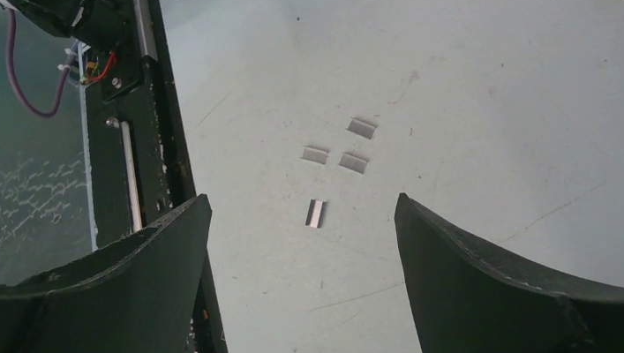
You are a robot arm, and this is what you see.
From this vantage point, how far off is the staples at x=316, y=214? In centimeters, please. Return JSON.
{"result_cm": 37.2}
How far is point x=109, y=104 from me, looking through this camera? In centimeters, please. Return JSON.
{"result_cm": 51.6}
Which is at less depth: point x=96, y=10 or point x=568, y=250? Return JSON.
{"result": "point x=568, y=250"}
